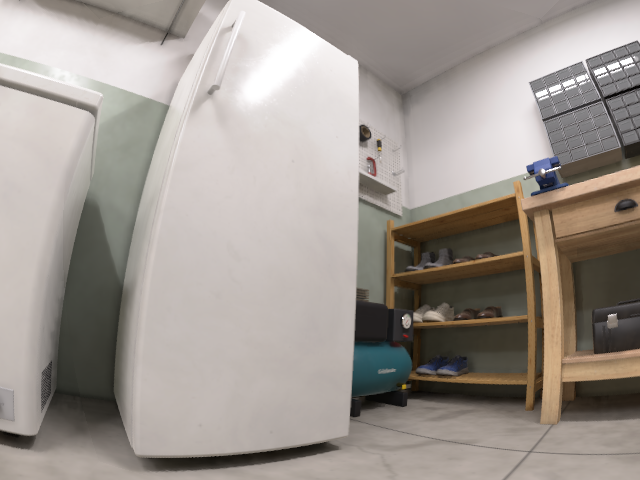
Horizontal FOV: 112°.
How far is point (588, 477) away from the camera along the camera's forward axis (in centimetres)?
40.5

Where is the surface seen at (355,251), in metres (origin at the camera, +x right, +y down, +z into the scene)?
(0.109, 0.035, 1.000)

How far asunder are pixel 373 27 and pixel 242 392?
239.5 centimetres

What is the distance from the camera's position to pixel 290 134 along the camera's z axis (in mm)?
926

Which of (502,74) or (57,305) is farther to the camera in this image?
(502,74)

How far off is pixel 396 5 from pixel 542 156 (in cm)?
138.8

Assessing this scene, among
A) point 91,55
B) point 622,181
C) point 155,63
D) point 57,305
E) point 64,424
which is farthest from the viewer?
point 155,63

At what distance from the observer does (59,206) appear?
0.551m

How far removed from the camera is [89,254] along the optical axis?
1.027 m

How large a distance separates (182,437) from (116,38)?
170.4 centimetres

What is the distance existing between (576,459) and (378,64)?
2740mm

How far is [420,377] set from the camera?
1.609m

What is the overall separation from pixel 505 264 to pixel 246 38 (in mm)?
1559

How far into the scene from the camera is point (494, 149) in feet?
6.227

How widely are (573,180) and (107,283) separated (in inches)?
91.27

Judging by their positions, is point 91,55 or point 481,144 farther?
point 481,144

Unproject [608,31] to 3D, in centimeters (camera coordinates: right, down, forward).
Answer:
(188.8, -136.4, 122.3)

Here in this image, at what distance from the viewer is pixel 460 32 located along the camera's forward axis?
1.935 metres

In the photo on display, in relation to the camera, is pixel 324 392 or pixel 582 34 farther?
pixel 582 34

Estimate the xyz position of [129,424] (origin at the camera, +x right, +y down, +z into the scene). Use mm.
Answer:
(-434, 421, 576)

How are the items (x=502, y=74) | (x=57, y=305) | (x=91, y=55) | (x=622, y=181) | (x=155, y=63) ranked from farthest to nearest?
(x=502, y=74) > (x=155, y=63) > (x=91, y=55) > (x=622, y=181) > (x=57, y=305)

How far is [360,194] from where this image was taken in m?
2.021

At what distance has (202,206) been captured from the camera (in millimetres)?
715
